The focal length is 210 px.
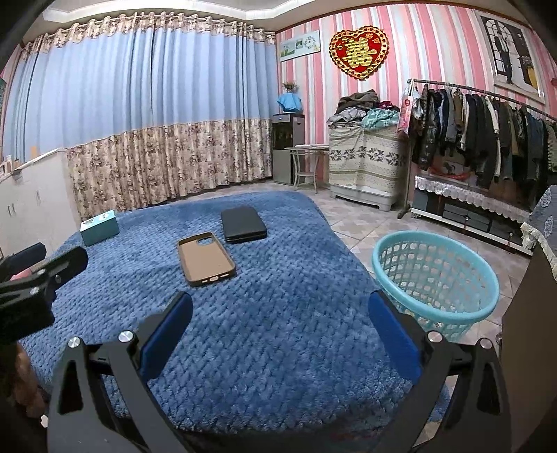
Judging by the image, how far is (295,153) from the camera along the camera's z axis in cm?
276.2

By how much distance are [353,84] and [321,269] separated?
2.695 meters

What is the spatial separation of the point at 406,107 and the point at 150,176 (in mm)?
2725

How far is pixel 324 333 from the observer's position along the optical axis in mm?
201

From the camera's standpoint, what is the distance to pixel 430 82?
128.0 centimetres

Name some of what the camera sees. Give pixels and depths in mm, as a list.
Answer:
- light turquoise basket (435, 279): 373 mm

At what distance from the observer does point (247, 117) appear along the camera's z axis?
270.1cm

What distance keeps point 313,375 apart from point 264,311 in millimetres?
96

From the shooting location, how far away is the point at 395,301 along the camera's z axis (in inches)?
9.22

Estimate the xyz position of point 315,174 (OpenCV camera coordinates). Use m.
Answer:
(0.460, -0.698, 2.682)

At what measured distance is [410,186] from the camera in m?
1.916

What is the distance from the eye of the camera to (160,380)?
0.455 feet

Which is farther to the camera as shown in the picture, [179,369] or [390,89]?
[390,89]

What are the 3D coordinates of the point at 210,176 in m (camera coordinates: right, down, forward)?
(-0.917, -0.700, 2.708)

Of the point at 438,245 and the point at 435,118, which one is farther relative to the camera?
the point at 435,118

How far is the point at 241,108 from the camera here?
261.1cm

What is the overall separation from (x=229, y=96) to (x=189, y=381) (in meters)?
3.038

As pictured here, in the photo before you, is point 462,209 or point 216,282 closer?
point 216,282
